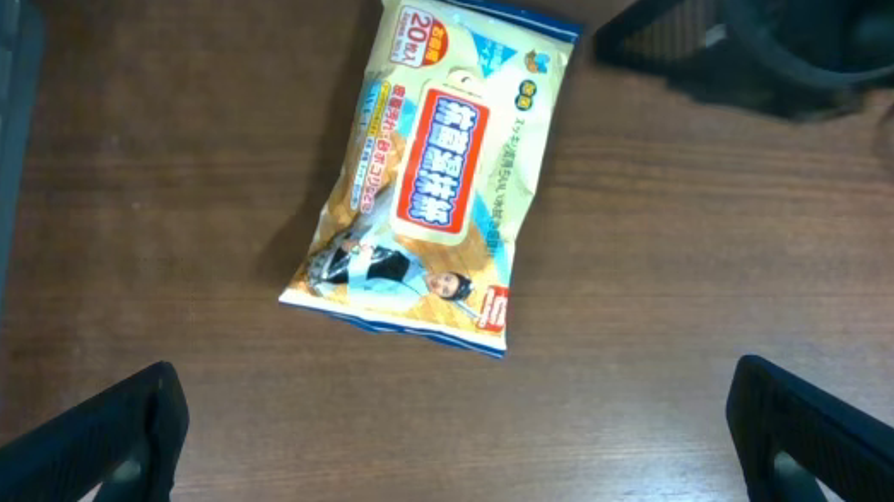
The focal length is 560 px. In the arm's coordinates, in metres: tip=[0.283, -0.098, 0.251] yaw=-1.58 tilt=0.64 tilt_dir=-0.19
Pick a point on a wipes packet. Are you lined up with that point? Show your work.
Wipes packet: at (404, 272)
Going straight down, the gripper lands at: (407, 321)
Offset right in the image: about -0.002 m
Offset up in the image: about 0.028 m
Image right, in the arm's axes = (cos(yaw), sin(yaw)) = (cos(-1.58), sin(-1.58)) = (-0.009, -1.000)
Image up, in the arm's axes = (-sin(yaw), cos(yaw)) = (1.000, -0.009)
Move = offset right * image right + offset up * image up = -0.002 * (-0.009, -1.000) + 0.028 * (1.000, -0.009) = (0.028, 0.002) m
Goal = tip + move = (0.283, -0.098) + (0.028, 0.002) = (0.311, -0.096) m
Distance to move = sqrt(0.028^2 + 0.002^2) = 0.028 m
Lined up (within 0.02 m)? 0.028 >= 0.02, so no
